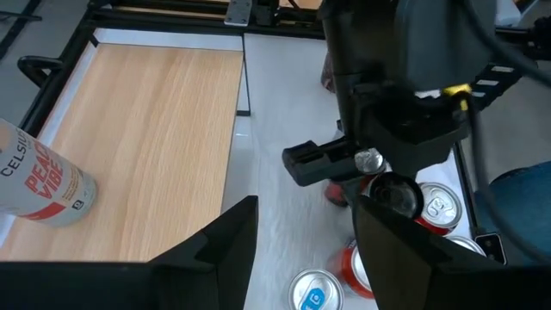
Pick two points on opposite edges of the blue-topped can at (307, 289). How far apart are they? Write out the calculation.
Physical size: about 5.0 cm
Edge pixels: (288, 289), (342, 289)
Size in the image = 342 - 288 = 54 px
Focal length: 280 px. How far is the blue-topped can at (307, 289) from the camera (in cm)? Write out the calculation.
Depth = focal length * physical size / size in the image = 280 * 5.0 / 54 = 25.9 cm
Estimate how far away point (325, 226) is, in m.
0.422
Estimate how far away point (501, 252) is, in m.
0.367
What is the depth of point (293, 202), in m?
0.436
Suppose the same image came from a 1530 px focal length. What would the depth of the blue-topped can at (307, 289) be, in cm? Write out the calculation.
Depth = focal length * physical size / size in the image = 1530 * 5.0 / 54 = 141.7 cm
